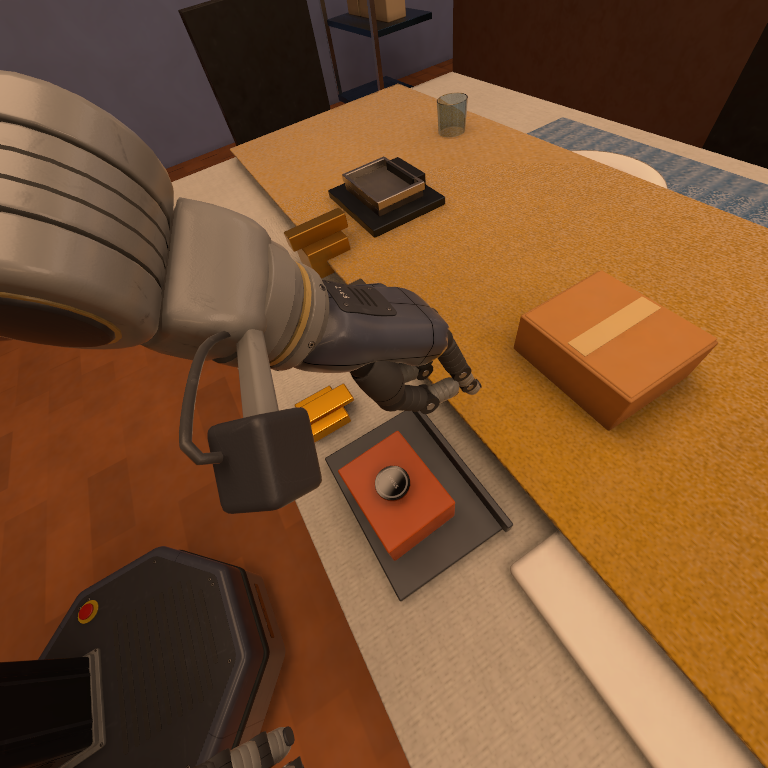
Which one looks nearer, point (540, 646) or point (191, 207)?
point (191, 207)

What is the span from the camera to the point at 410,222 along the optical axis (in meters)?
0.676

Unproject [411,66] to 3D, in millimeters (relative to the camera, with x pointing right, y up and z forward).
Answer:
(259, 2995, 3391)

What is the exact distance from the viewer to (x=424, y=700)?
0.312 meters

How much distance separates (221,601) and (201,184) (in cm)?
105.8

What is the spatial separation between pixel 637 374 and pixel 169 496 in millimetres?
1428

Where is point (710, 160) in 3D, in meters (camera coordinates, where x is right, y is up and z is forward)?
(0.638, 0.437, 0.702)

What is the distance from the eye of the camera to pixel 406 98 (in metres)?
1.033

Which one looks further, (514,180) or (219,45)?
(219,45)

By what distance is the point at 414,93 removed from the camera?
3.431ft

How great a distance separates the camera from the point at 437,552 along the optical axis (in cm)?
37.0

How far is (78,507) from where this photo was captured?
130.4cm

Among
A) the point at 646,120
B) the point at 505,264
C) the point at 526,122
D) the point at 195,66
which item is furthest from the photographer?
the point at 195,66

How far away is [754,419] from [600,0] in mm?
2036

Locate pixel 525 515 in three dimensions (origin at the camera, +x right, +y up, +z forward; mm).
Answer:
(152, -141, 385)

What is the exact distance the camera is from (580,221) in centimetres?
60.6

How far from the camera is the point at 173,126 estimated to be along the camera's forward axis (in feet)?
9.262

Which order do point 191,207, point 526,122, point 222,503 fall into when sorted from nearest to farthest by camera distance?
point 222,503 → point 191,207 → point 526,122

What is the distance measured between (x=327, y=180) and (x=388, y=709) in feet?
2.988

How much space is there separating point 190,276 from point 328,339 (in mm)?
70

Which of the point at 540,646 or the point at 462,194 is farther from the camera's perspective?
the point at 462,194

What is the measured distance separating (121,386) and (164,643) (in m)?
1.217

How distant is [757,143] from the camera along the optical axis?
39.96 inches
